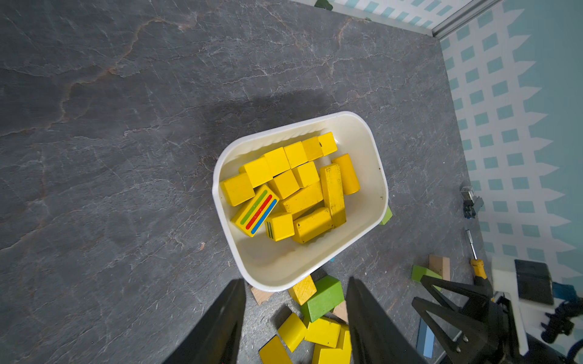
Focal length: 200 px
What is the projected distance from the fingertips to the small yellow block at (237, 191) along the approach direction?
A: 24.6 centimetres B: 14.5 centimetres
=> B: 14.5 centimetres
What advance is still needed to bring the fingertips level with the white bin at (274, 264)?
A: 3.3 centimetres B: 8.1 centimetres C: 5.2 centimetres D: 12.7 centimetres
=> D: 12.7 centimetres
Align with the white bin: left or right?
A: right B: left
=> B: left
The small yellow block at (237, 191) — left of the gripper or not?
A: Yes B: No
=> A: Yes
